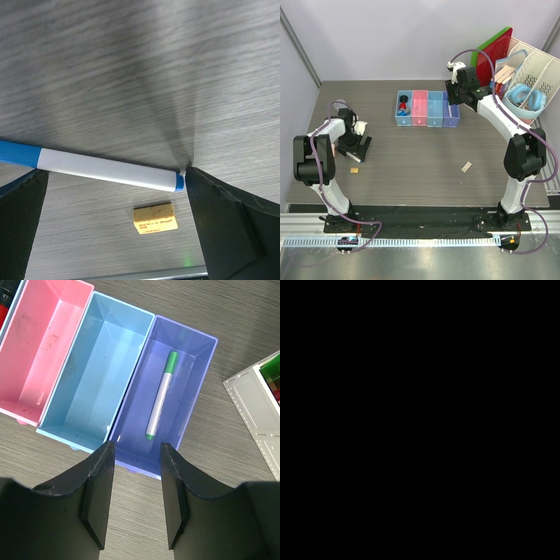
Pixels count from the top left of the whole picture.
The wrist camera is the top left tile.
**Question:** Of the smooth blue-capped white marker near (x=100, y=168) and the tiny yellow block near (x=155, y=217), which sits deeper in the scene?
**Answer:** tiny yellow block

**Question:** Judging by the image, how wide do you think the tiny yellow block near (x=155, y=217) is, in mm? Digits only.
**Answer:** 32

